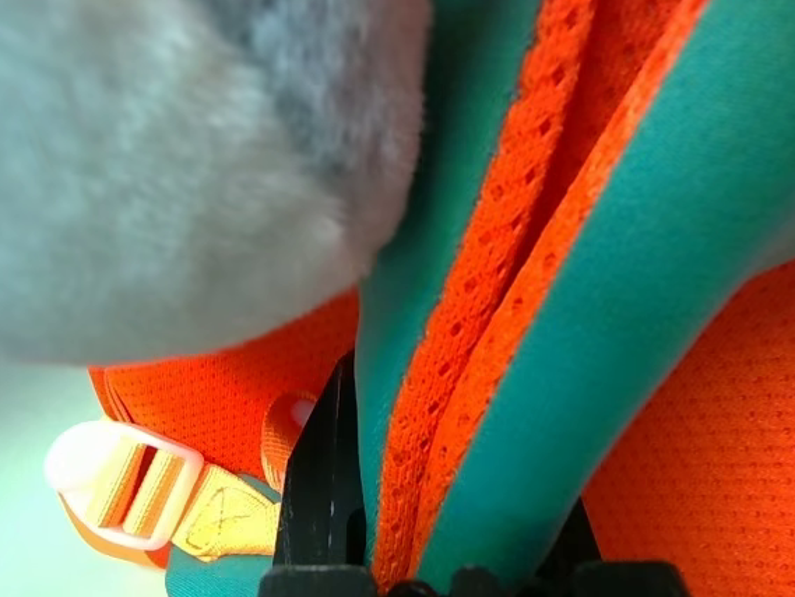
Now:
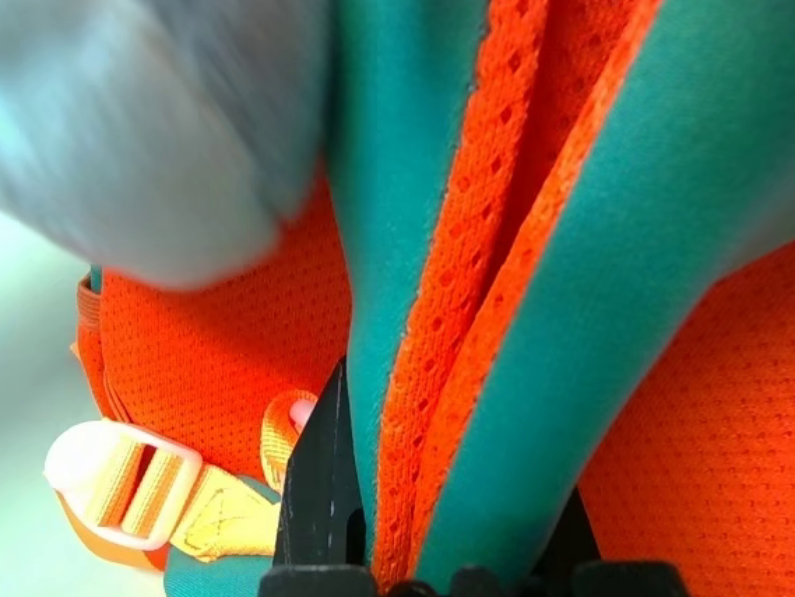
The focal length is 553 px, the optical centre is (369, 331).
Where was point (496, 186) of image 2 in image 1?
[528, 197]
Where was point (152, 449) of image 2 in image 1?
[154, 450]
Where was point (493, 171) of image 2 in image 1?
[527, 182]
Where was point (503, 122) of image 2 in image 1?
[541, 134]
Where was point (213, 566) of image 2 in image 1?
[213, 566]
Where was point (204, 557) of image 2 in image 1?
[205, 556]
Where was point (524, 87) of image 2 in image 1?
[564, 100]
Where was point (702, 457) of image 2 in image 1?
[713, 468]
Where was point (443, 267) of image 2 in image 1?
[469, 274]
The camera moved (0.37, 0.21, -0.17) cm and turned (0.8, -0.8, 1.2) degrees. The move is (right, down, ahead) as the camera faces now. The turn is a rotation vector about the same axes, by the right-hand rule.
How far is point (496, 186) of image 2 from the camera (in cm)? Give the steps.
Same point in image 1: (528, 197)
Lens distortion: small
Without the rotation = (528, 197) rotated by (-0.8, 0.8, -1.2) degrees = (533, 201)
Shift in x = 533 - 496 = 37 px
Pixels from centre = 533 - 369 = 164 px
Depth = (focal length × move right - pixels from centre × move ahead) / shift = (553 × 0.37 - 164 × (-0.17)) / 37 = (204.61 - (-27.88)) / 37 = 232.49 / 37 = 6.3 cm
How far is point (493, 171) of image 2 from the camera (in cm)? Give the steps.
Same point in image 1: (527, 182)
Lens distortion: small
Without the rotation = (527, 182) rotated by (-0.8, 0.8, -1.2) degrees = (532, 186)
Shift in x = 532 - 493 = 39 px
Pixels from centre = 532 - 369 = 163 px
Depth = (focal length × move right - pixels from centre × move ahead) / shift = (553 × 0.37 - 163 × (-0.17)) / 39 = (204.61 - (-27.71)) / 39 = 232.32 / 39 = 6.0 cm
